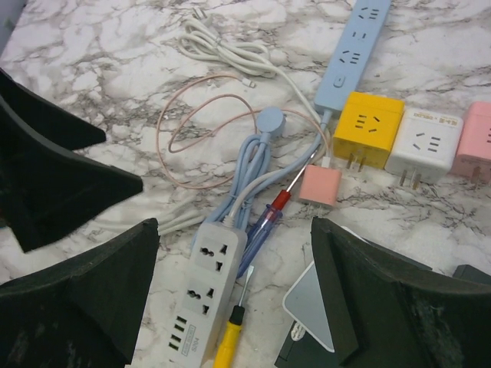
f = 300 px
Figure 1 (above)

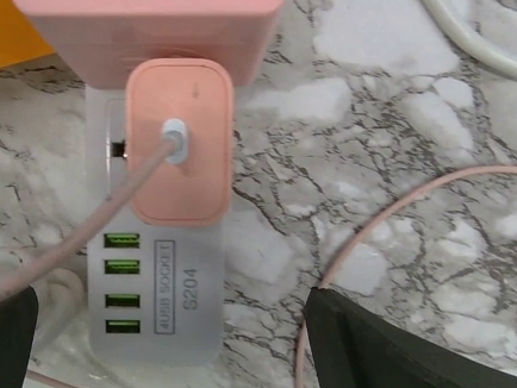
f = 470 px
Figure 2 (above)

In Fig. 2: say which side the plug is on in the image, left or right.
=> Left
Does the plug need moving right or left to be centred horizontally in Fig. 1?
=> Left
